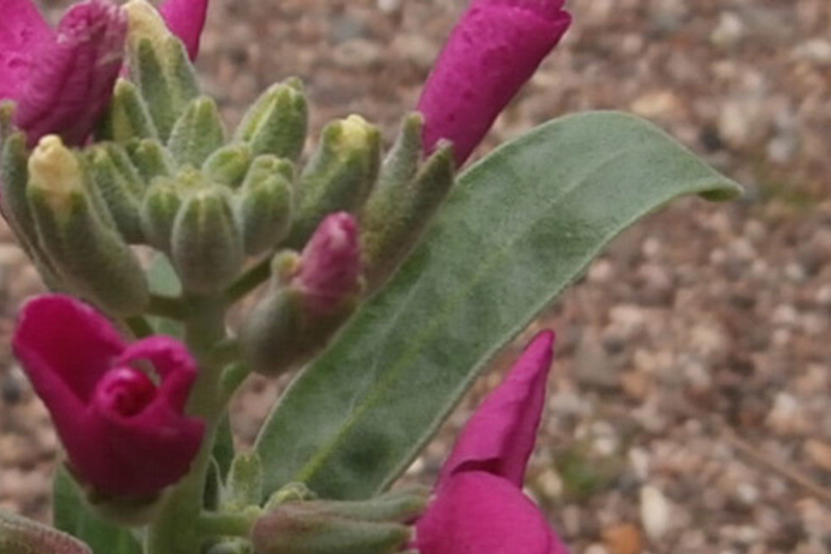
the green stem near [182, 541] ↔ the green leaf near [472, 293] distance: 30 mm
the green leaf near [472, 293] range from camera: 208 mm
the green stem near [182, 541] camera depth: 194 mm
